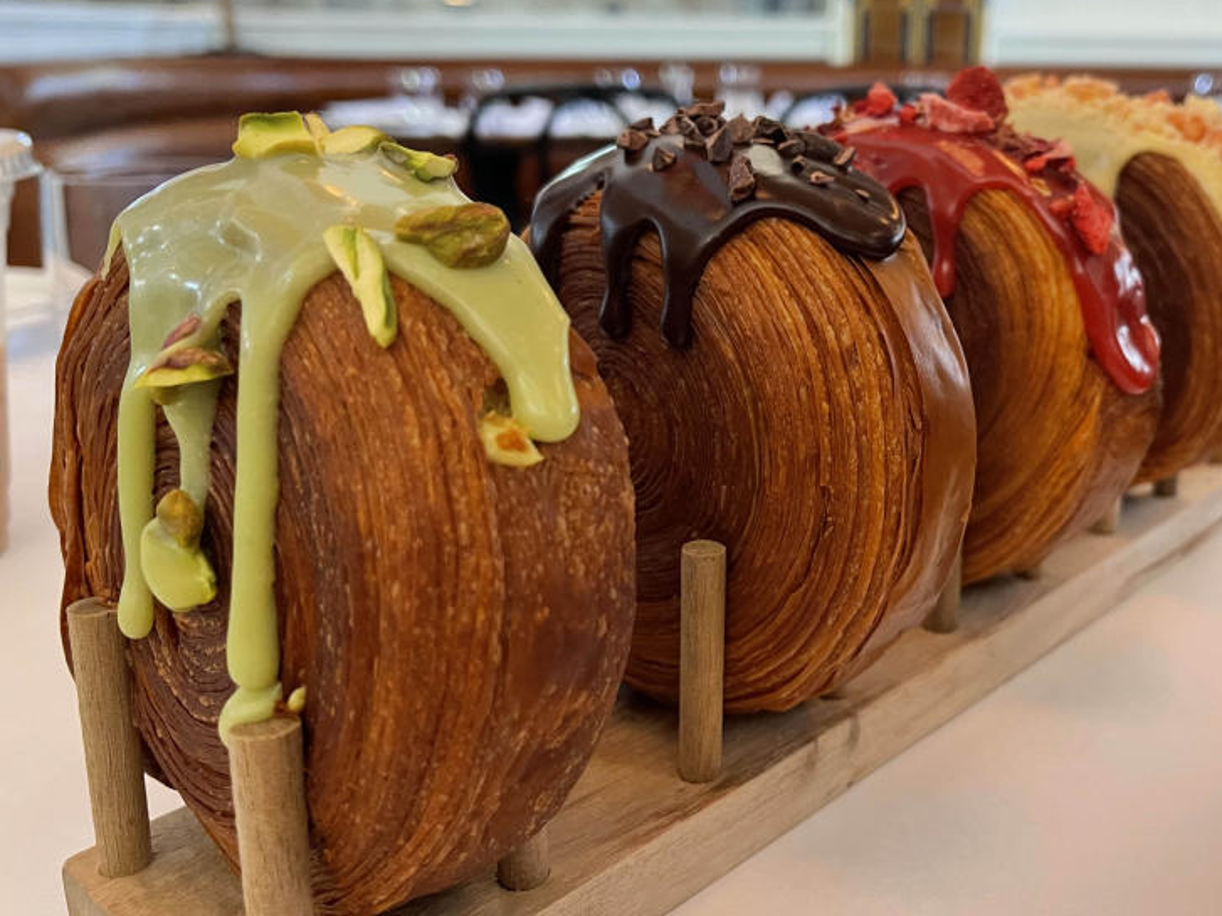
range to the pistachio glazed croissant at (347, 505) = 9.4 inches
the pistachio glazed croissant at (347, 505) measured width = 4.2 inches
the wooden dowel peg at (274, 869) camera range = 9.7 inches
